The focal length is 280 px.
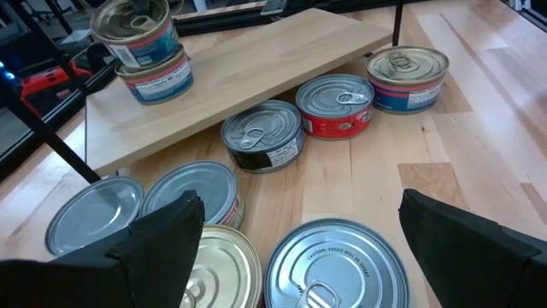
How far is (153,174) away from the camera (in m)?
0.320

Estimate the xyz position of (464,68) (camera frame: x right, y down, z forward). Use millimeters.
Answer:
(247, -116, 359)

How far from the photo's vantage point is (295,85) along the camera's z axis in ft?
1.093

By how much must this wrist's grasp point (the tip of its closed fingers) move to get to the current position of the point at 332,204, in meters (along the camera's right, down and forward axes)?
(0.040, 0.024, 0.136)

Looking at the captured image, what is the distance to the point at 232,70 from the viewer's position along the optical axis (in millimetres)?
373

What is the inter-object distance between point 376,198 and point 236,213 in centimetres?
12.3

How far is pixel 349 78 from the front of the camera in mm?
331

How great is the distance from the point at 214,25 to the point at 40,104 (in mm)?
383

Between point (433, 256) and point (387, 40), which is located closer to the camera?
point (433, 256)

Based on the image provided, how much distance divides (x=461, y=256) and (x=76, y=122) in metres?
0.537

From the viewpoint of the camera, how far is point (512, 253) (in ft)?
0.198

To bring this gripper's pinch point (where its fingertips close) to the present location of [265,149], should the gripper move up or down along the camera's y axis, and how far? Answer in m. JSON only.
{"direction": "up", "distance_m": 0.026}

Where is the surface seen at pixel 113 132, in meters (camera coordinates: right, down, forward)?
(-0.187, -0.028, 0.316)

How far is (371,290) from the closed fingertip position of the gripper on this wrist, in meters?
0.090

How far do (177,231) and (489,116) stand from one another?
331 millimetres

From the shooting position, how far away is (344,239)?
0.185 meters

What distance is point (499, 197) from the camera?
0.220 m

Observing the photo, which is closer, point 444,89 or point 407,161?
point 407,161

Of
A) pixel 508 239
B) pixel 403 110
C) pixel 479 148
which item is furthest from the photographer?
pixel 403 110

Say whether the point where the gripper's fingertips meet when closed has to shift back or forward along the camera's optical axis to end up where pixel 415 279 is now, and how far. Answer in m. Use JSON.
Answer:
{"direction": "forward", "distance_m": 0.079}

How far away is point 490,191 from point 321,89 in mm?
191

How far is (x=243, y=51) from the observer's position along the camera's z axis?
41.3cm

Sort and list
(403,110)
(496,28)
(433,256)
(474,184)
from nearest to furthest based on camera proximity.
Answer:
(433,256) < (474,184) < (403,110) < (496,28)

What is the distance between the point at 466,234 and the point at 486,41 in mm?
452

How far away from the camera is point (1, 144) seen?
0.405 meters

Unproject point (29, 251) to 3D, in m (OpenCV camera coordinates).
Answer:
(-0.245, 0.094, 0.272)

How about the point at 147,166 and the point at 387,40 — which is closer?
the point at 147,166
